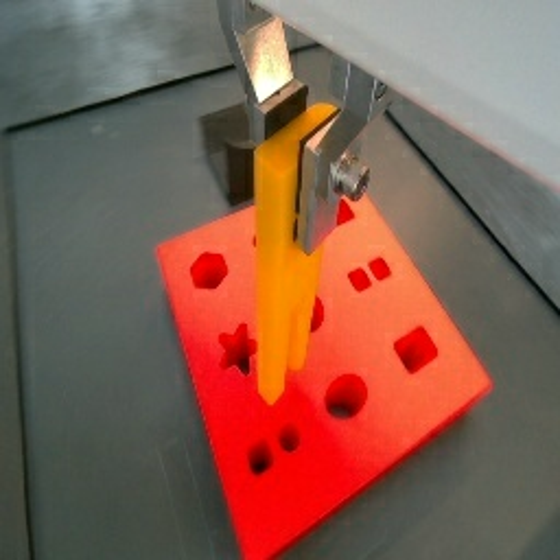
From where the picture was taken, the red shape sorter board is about 29 centimetres away.
